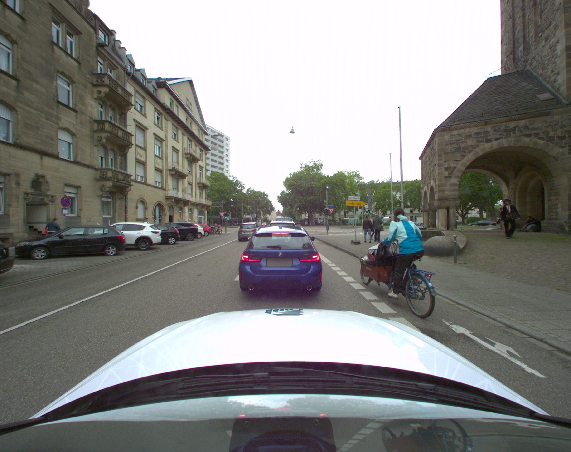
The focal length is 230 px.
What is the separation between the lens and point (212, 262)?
8.98 meters

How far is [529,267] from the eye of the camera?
6.61 metres

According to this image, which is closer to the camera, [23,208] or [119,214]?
[23,208]

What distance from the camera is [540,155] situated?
1259cm

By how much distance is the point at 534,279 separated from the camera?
5.67 metres

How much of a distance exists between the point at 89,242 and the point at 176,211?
69.4 feet

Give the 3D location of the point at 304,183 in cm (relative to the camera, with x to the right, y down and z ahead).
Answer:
(570, -1264, 6930)

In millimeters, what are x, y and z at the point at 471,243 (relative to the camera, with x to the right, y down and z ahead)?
(8336, 774, 10538)

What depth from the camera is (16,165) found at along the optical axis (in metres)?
12.1

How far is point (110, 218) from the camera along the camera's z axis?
1896cm

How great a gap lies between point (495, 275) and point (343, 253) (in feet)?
19.6

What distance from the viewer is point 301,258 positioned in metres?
4.51

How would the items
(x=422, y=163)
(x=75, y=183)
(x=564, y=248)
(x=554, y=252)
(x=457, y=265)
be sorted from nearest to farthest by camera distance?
(x=457, y=265) < (x=554, y=252) < (x=564, y=248) < (x=75, y=183) < (x=422, y=163)

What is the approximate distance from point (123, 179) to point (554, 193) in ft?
95.3

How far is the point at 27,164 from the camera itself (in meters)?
12.6

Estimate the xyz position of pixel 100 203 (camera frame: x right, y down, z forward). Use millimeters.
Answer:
(-14710, -1787, 17990)

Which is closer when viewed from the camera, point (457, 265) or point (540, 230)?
point (457, 265)

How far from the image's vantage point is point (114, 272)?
7769mm

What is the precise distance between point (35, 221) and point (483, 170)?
3160 cm

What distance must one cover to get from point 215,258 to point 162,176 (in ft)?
73.6

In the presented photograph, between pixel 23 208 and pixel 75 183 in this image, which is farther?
pixel 75 183

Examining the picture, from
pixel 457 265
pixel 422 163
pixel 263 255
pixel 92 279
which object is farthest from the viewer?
pixel 422 163

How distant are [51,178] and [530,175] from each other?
30499mm
